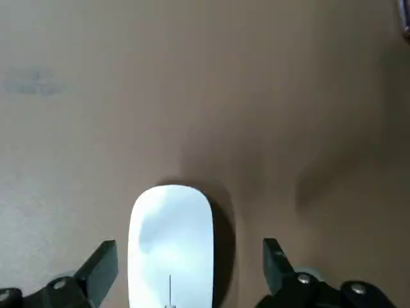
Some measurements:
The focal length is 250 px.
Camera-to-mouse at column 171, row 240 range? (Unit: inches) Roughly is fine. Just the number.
6
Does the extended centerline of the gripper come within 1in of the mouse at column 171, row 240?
Yes
